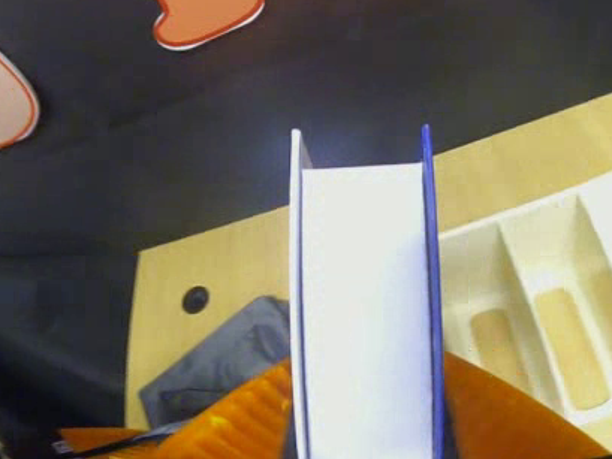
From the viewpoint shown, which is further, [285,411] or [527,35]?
[527,35]

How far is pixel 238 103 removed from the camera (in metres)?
0.518

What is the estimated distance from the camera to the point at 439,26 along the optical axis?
17.26 inches

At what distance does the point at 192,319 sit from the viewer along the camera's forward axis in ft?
2.479

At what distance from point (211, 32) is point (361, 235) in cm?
38.3

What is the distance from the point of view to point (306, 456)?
0.325 feet

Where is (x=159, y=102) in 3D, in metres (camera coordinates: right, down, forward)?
(-0.165, -0.154, 0.493)

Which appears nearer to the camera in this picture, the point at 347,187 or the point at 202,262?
the point at 347,187

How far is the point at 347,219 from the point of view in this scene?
11.6 cm

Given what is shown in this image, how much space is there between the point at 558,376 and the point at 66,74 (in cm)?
64.3

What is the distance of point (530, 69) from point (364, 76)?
0.706ft

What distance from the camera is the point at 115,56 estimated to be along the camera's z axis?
42.2 centimetres

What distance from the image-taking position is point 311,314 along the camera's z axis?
4.40 inches

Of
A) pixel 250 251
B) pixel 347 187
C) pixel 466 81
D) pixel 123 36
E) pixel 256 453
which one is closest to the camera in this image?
pixel 256 453

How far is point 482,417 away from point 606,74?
64.5 cm

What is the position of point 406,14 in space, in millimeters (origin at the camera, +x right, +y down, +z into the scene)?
(98, -241, 420)

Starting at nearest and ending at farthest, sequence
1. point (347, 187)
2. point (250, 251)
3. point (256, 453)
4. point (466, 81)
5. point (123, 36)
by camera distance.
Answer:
point (256, 453) < point (347, 187) < point (123, 36) < point (466, 81) < point (250, 251)

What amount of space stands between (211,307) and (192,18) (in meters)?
0.510

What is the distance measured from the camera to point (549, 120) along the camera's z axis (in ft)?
2.108

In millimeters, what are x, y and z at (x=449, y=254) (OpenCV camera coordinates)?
(141, 31, 457)

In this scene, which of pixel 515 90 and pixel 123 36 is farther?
pixel 515 90

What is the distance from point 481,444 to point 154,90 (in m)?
0.488

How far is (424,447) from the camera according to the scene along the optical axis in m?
0.098
